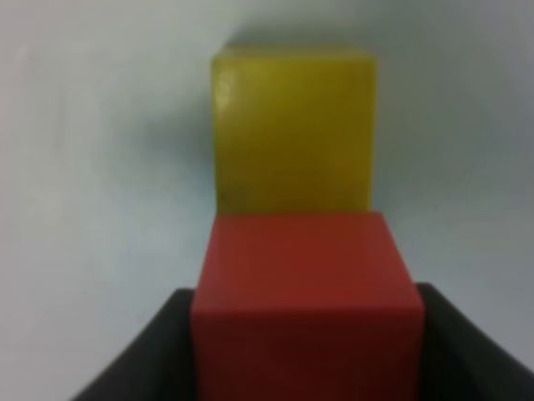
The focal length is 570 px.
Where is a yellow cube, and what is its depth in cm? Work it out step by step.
Position in the image: (294, 131)
Opposite edges: (214, 130), (374, 130)
Span in pixels = 374 - 214 = 160 px
Physical span: about 4.0 cm
Distance from the camera = focal length * physical span / span in pixels = 570 * 4.0 / 160 = 14.2 cm
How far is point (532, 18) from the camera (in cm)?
17.3
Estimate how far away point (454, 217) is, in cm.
18.9
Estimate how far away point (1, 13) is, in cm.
17.3
